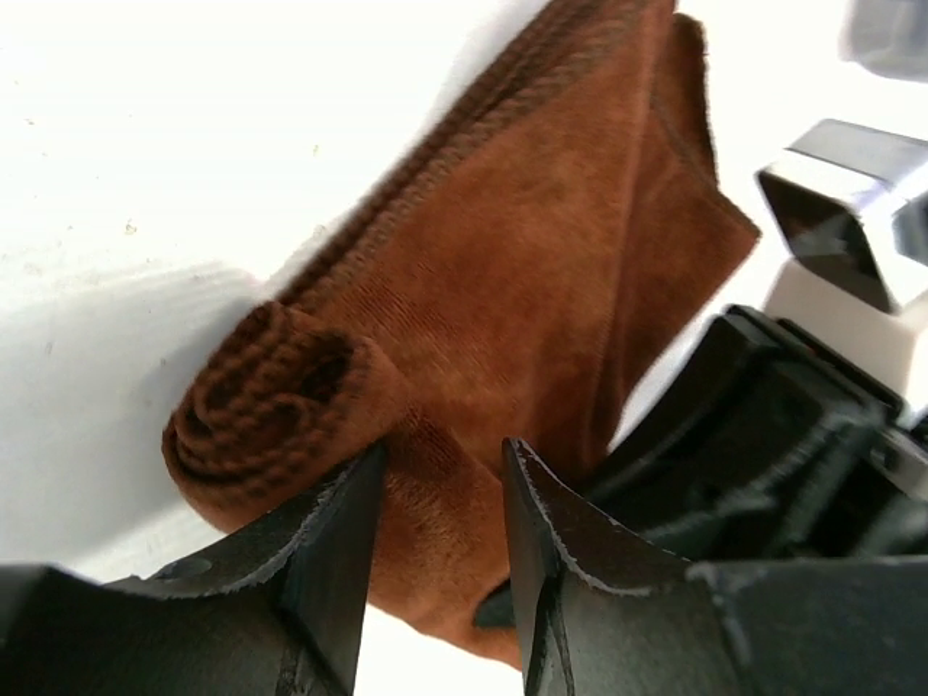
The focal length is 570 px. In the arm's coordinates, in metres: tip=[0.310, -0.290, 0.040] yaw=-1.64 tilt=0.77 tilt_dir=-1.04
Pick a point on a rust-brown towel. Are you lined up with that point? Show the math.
Rust-brown towel: at (503, 289)
Spot straight below the gripper: (418, 428)
Gap right in the picture ≈ 0.036 m
Gap up in the picture ≈ 0.031 m
Picture right, in the arm's axes = (cos(yaw), sin(yaw)) = (cos(-1.64), sin(-1.64)) = (-0.069, -0.998)
Picture up, in the arm's axes = (-sin(yaw), cos(yaw)) = (0.998, -0.069)
Move = gap right × picture right + gap up × picture up = 0.036 × (-0.069, -0.998) + 0.031 × (0.998, -0.069) = (0.028, -0.038) m
Target = tip + move = (0.310, -0.290) + (0.028, -0.038) = (0.338, -0.328) m
Length of the move = √(0.028² + (-0.038)²) = 0.047 m
Lined up (within 0.02 m)? 0.047 ≥ 0.02, so no
